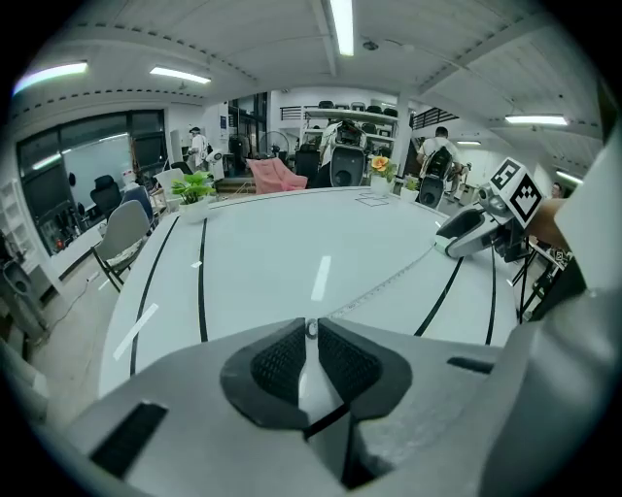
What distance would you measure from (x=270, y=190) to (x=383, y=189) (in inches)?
66.28

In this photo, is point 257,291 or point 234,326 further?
point 257,291

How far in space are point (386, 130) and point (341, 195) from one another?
11.043 feet

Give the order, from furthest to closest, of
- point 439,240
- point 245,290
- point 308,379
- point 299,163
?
point 299,163 > point 439,240 > point 245,290 > point 308,379

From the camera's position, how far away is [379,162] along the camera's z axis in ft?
1.491

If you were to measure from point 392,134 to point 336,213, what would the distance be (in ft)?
12.398

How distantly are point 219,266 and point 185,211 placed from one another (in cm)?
17.1

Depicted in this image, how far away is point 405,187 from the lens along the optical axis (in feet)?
1.549

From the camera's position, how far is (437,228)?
317mm

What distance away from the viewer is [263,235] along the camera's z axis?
23.6cm

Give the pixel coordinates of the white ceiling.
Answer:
(243, 38)

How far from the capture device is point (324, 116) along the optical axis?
2.693 m

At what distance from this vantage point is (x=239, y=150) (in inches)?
184.95

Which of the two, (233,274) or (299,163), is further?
(299,163)

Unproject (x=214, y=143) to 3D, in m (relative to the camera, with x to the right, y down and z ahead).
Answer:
(-3.263, -3.441, 3.735)

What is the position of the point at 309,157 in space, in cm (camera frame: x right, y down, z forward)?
(-6.3, -176.7, 265.6)

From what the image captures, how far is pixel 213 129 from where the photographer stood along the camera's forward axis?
3.509 metres

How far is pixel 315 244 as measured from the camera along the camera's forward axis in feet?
0.731
